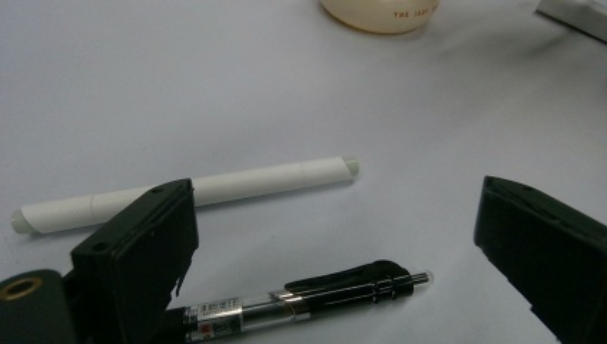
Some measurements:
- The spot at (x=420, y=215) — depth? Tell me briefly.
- Maybe 15.4 cm.
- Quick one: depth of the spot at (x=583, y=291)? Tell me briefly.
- The camera is 5.7 cm from the spot at (x=583, y=291).
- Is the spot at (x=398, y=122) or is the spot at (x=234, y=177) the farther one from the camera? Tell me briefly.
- It's the spot at (x=398, y=122).
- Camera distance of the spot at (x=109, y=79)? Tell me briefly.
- Looks like 19.0 cm.
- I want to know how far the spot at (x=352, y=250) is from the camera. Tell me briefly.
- Close to 14.0 cm.
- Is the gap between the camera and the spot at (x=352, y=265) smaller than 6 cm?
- no
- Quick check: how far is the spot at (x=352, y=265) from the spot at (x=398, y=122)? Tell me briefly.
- Best guess: 9.9 cm.
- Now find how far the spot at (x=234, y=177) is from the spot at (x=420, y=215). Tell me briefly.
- Estimated: 9.3 cm.
